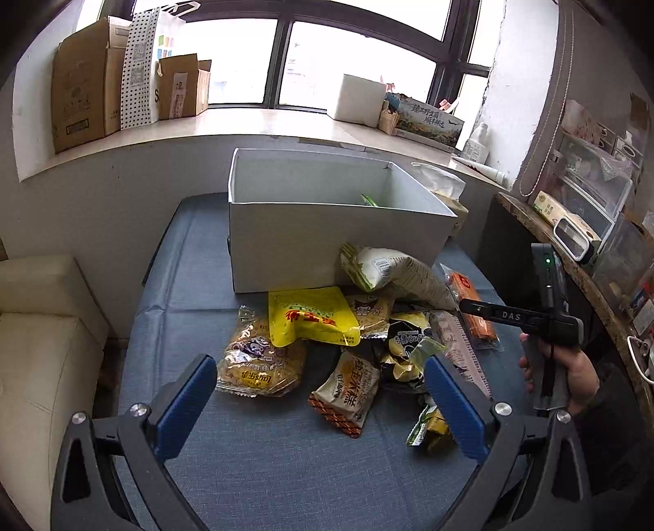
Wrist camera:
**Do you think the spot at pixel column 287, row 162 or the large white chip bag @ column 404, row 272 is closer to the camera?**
The large white chip bag @ column 404, row 272.

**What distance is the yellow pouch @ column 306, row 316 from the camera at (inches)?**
8.3 in.

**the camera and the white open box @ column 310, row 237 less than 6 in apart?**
Nope.

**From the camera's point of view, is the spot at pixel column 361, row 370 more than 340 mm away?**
Nope.

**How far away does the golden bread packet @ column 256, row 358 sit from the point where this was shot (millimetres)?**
217 mm.

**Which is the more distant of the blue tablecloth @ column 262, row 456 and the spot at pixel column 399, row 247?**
The spot at pixel column 399, row 247.

